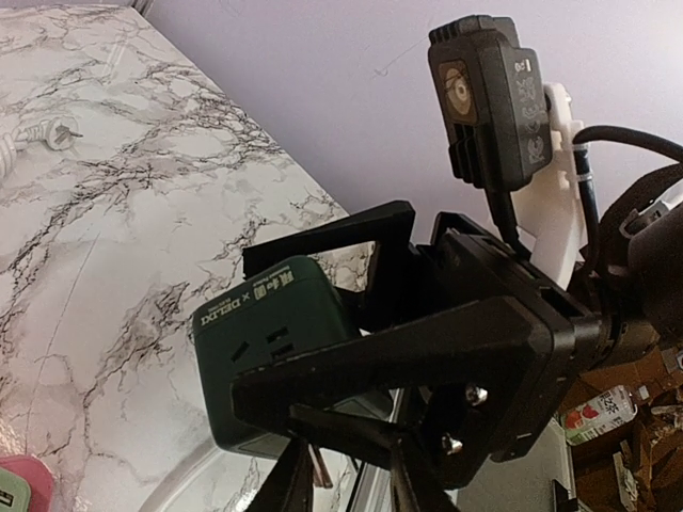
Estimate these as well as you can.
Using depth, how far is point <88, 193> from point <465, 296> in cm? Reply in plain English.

Going straight from point <88, 193> to point <465, 296> covers 30.3 centimeters.

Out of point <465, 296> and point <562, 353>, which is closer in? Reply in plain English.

Of point <465, 296> and point <562, 353>, the lower depth value goes to point <562, 353>.

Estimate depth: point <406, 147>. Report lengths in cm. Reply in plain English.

The z-distance from the camera to point <406, 147> is 51.0 centimeters.

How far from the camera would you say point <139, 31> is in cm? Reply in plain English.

The camera sees point <139, 31> at a depth of 43.1 centimeters.

